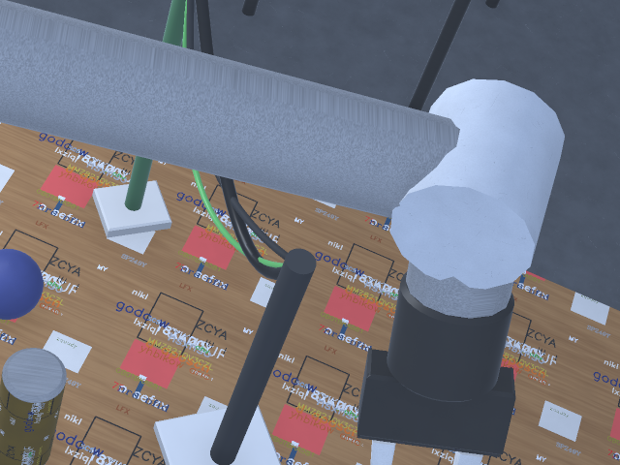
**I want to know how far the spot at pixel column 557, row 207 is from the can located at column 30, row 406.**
approximately 1.71 metres

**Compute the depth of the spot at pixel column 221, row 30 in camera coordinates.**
approximately 2.83 metres

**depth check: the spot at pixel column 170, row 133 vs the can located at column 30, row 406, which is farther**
the can located at column 30, row 406

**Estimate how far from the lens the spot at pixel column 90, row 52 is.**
approximately 0.74 metres

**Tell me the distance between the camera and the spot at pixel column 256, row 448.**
approximately 1.36 metres

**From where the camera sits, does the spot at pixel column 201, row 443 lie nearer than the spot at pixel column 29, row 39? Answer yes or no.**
no

